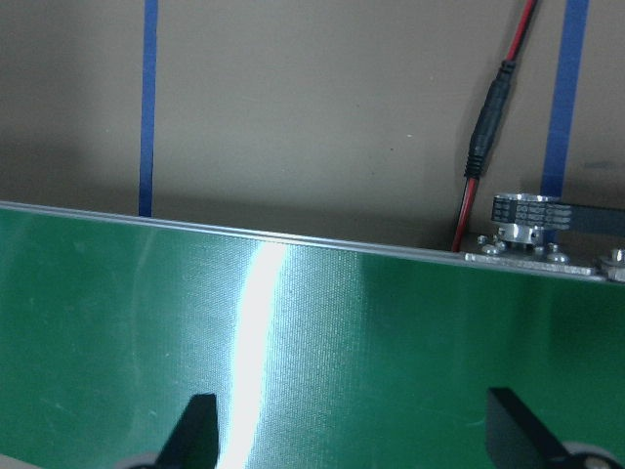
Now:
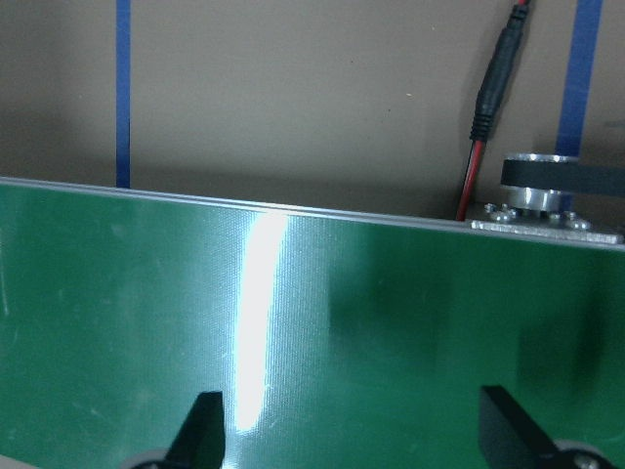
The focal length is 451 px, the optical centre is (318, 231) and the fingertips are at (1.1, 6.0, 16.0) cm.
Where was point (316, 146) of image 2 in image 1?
[322, 179]
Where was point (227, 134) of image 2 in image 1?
[240, 167]
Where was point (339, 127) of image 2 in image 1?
[345, 163]
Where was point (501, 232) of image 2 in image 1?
[490, 263]
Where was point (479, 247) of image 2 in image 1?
[471, 277]
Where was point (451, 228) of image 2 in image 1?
[446, 259]
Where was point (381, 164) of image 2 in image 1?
[382, 197]
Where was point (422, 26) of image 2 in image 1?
[421, 76]
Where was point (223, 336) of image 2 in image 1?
[219, 347]
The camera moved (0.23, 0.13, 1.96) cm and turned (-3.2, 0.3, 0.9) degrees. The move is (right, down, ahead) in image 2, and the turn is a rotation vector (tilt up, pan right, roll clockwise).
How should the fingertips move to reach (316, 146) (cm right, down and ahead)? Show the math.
Match in image 1: (322, 179)
Lens distortion: small
Corrected for the turn = (322, 179) rotated by (3.2, -0.3, -0.9) degrees = (319, 153)
Disparity in y = 153 − 146 = 7 px, too small to triangulate
Depth by eye ≈ 23.7 cm
Right of the camera = (x − centre x) × depth ÷ focal length = (316 − 318) × 23.7 ÷ 451 = -0.1 cm
Down from the camera = (y − centre y) × depth ÷ focal length = (146 − 231) × 23.7 ÷ 451 = -4.5 cm
Offset = (right, down, depth) − fingertips = (-0.1, -4.5, 23.7) − (1.1, 6.0, 16.0) = (-1.2, -10.5, 7.7) cm
Between the fingers? no
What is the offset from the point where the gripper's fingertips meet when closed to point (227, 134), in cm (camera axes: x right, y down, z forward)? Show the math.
Match in image 1: (240, 167)
Lens distortion: small
Corrected for the turn = (240, 167) rotated by (3.2, -0.3, -0.9) degrees = (236, 142)
Disparity in x = 236 − 227 = 9 px, too small to triangulate
Depth by eye ≈ 25.1 cm
Right of the camera = (x − centre x) × depth ÷ focal length = (227 − 318) × 25.1 ÷ 451 = -5.1 cm
Down from the camera = (y − centre y) × depth ÷ focal length = (134 − 231) × 25.1 ÷ 451 = -5.4 cm
Offset = (right, down, depth) − fingertips = (-5.1, -5.4, 25.1) − (1.1, 6.0, 16.0) = (-6.2, -11.4, 9.1) cm
Between the fingers? no
